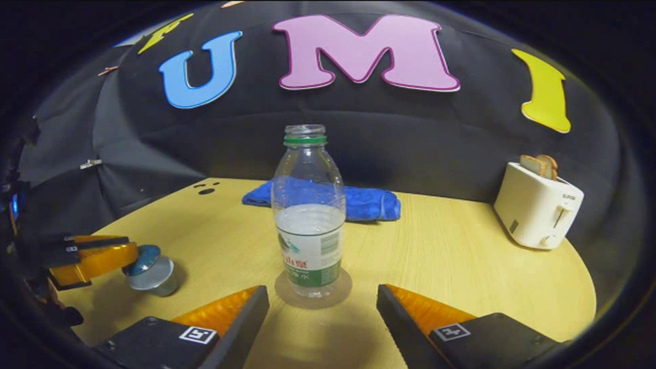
The camera is separated from the spot at pixel [220, 268] by 284 mm.
A string stretched from the spot at pixel [370, 206] to the spot at pixel [365, 97] would measure 276 mm.
distance from the spot at pixel [180, 79] to the spot at pixel [203, 253] is roughly 582 mm
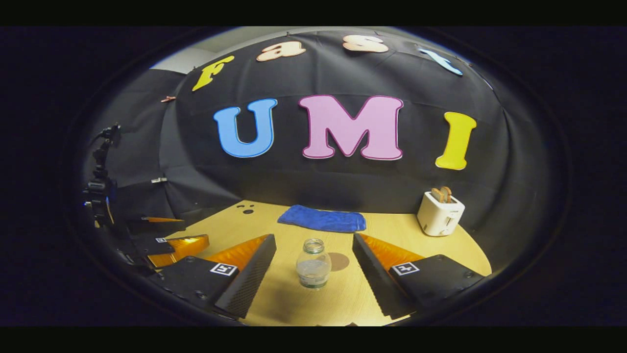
The camera is separated from the spot at pixel [194, 197] by 719 mm.
A string stretched from the spot at pixel [194, 197] to the spot at pixel [337, 159] would measure 839 mm.
distance from the spot at pixel [404, 164] to the spot at pixel [391, 233] is roughly 331 mm
